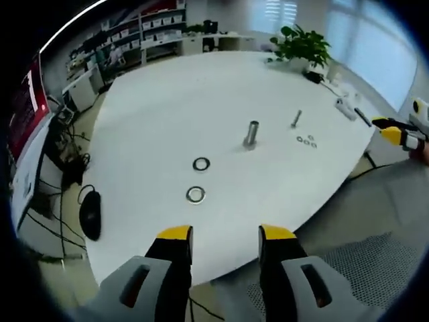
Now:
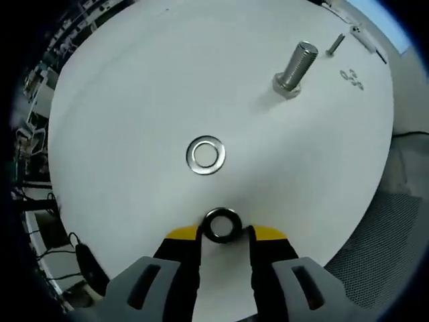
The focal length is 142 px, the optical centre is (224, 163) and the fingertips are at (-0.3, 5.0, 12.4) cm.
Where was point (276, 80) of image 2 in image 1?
[244, 139]
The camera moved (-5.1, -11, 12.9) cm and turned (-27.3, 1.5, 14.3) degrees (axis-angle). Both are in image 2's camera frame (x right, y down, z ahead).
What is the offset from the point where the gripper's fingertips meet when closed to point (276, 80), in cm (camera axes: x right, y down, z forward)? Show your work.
Same point in image 1: (244, 139)
Lens distortion: too large to triangulate
Depth by eye ≈ 13.0 cm
Right of the camera ≈ 5.8 cm
Down from the camera ≈ -9.2 cm
Offset = (right, down, depth) − fingertips = (5.8, -9.2, 13.0) − (-0.3, 5.0, 12.4) = (6.1, -14.2, 0.6) cm
Would closing now pinch that exact spot? no
